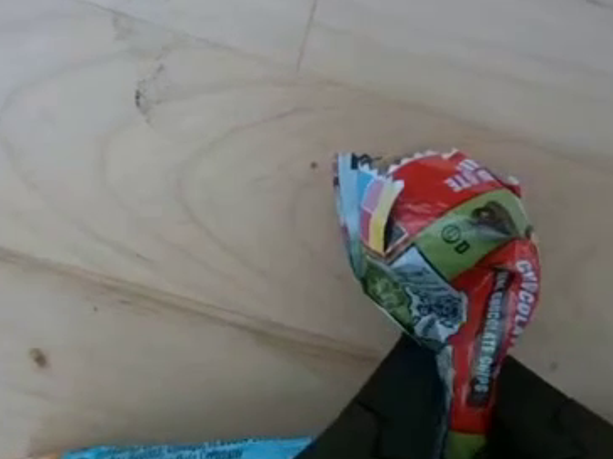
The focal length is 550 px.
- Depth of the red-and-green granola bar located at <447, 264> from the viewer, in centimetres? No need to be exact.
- 8 cm.
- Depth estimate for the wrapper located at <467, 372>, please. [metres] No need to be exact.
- 0.08 m.
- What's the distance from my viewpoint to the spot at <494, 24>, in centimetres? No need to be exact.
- 10 cm.
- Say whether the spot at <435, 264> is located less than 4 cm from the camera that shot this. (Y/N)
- N.
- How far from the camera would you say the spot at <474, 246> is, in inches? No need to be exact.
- 3 in.
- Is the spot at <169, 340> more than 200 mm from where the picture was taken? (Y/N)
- N.
